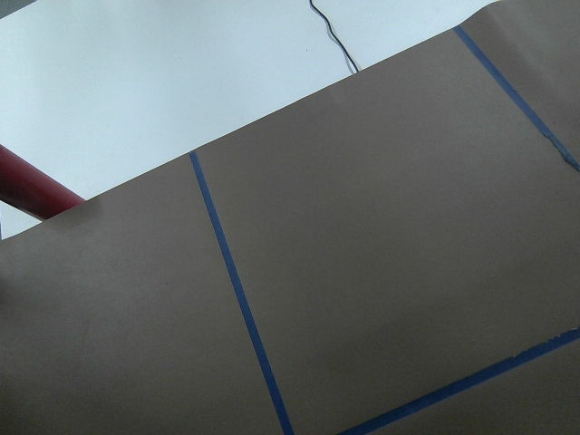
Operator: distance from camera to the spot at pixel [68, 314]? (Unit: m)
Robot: Around 0.531m.
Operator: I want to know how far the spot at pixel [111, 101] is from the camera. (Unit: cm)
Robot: Around 81.7cm.
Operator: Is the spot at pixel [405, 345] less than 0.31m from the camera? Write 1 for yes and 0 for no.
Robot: 0
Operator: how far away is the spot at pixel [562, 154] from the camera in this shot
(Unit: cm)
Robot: Around 47.7cm.
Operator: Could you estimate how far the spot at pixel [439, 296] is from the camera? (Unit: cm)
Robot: Around 44.6cm.
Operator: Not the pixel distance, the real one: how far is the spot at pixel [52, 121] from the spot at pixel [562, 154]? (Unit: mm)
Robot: Around 864mm.
